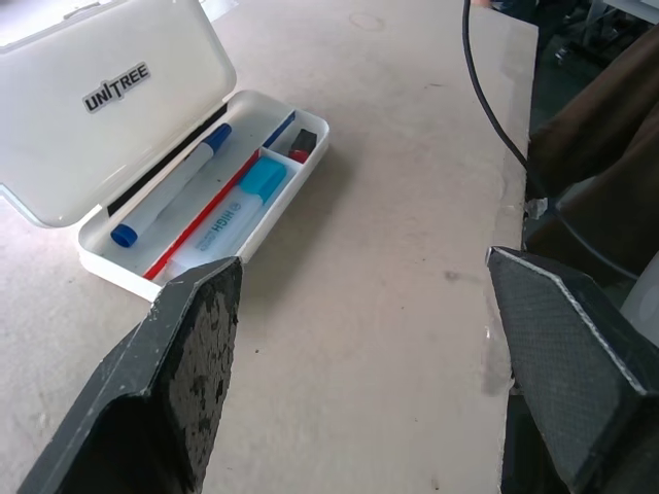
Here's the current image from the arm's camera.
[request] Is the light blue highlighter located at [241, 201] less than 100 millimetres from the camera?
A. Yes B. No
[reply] B. No
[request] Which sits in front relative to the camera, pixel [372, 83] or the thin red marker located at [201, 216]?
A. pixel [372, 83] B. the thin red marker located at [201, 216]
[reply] B. the thin red marker located at [201, 216]
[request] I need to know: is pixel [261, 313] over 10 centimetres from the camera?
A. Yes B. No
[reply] A. Yes
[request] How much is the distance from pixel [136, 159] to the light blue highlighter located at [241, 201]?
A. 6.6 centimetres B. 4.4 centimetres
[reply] A. 6.6 centimetres
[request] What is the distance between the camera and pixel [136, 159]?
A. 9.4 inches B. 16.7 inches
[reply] A. 9.4 inches
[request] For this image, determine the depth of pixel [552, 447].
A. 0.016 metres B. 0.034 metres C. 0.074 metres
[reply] C. 0.074 metres
